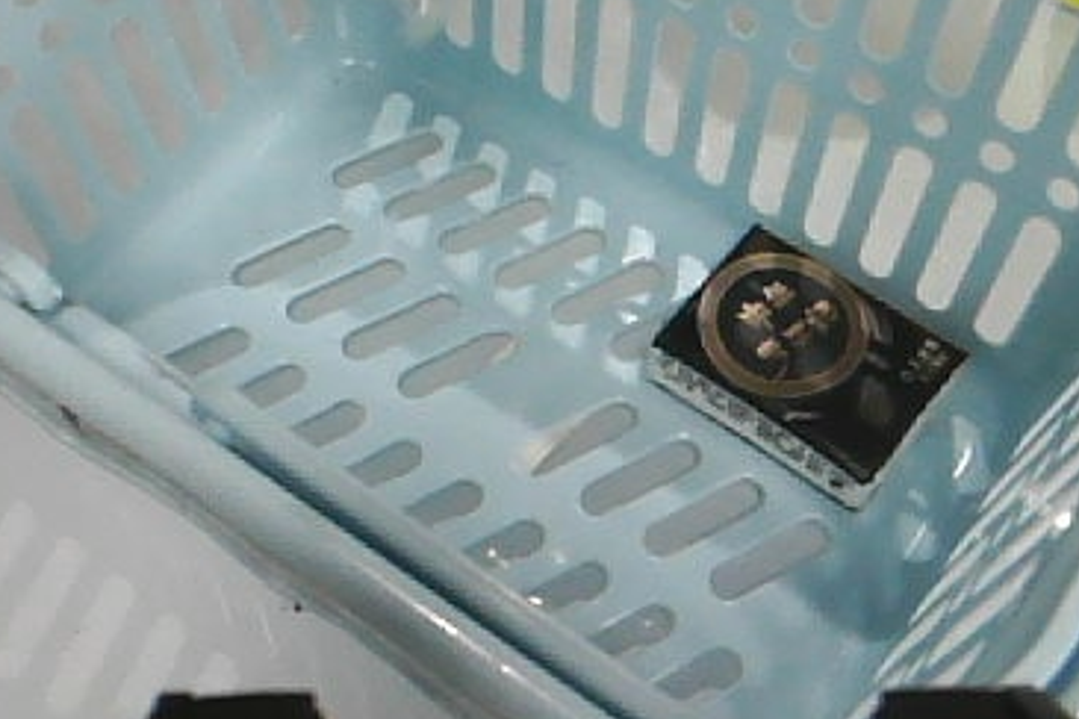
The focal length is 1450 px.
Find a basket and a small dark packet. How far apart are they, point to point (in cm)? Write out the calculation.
Basket: pixel (950, 16), depth ≈ 34.4 cm
Small dark packet: pixel (782, 352), depth ≈ 40.9 cm
Offset in the image plane ≈ 8.2 cm
Depth offset = 40.9 - 34.4 = 6.5 cm
Straight-line distance = √(offset in the image plane² + depth offset²) = √(8.2² + 6.5²) = 10.5 cm
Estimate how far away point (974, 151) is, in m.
0.369
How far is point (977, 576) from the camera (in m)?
0.319
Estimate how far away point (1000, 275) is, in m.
0.393
